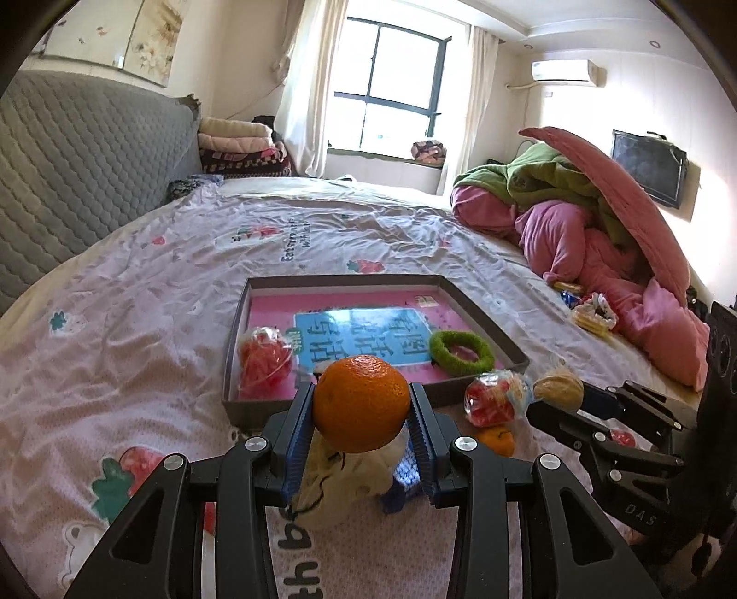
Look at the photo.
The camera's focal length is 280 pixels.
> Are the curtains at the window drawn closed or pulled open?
The curtains are pulled open.
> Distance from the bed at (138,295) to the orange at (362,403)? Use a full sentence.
Measured point to point, the orange at (362,403) and the bed at (138,295) are 16 inches apart.
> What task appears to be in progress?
Picking up or placing an orange
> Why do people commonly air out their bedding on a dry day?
Airing out bedding helps to remove moisture and stale odours.
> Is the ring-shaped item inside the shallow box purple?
No, the ring-shaped item in the box is green.
